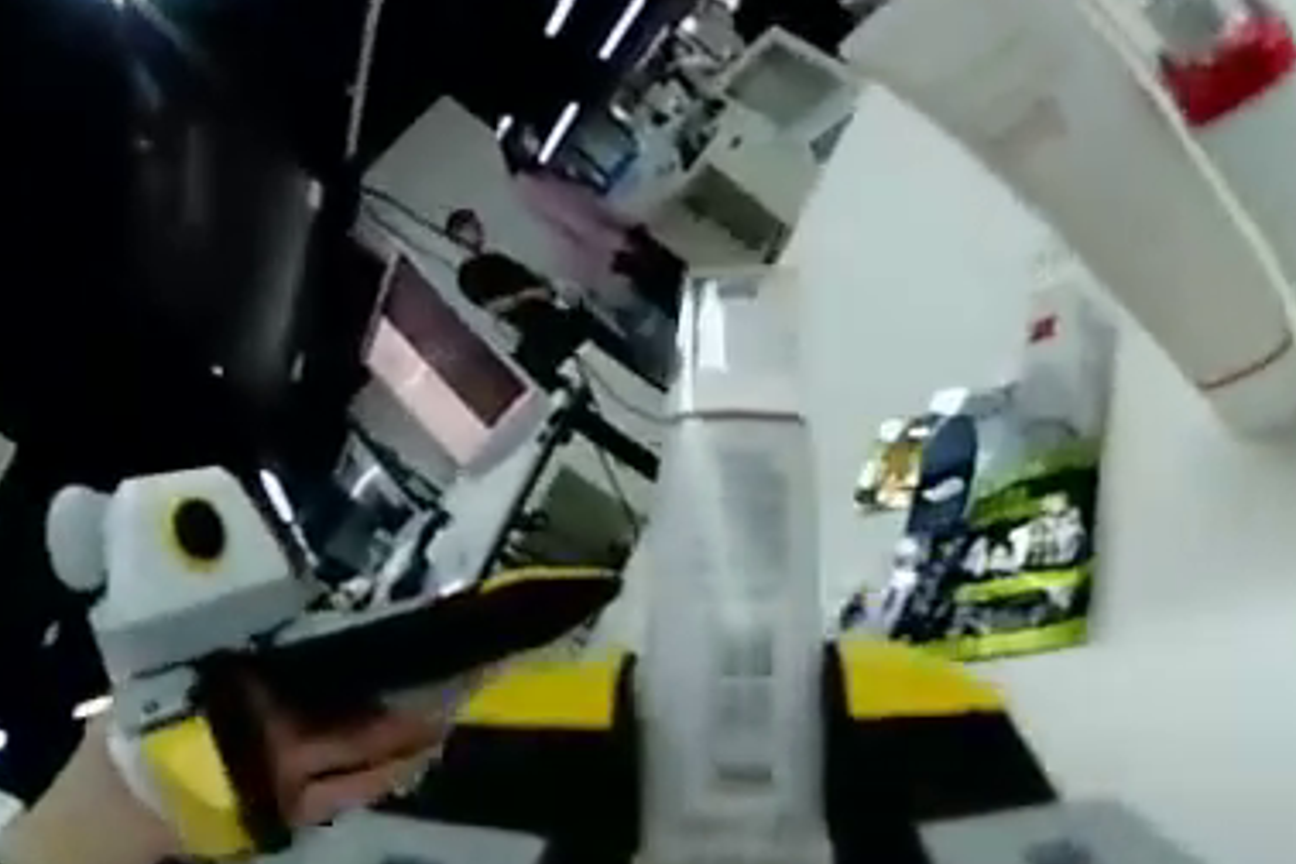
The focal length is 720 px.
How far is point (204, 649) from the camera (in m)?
0.169
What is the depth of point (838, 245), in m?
0.746
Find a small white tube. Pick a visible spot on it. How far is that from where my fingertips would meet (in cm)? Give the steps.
Where the fingertips would meet: pixel (797, 622), depth ≈ 12.8 cm
Small white tube: pixel (732, 656), depth ≈ 9.9 cm
Forward = object depth − fingertip depth = 9.9 − 12.8 = -2.9 cm
Right of the fingertips ≈ -1.2 cm
Down from the fingertips ≈ -0.7 cm
Straight-line distance = √(forward² + right² + down²) = √((-2.9)² + (-1.2)² + (-0.7)²) = 3.2 cm
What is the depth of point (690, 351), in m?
0.139
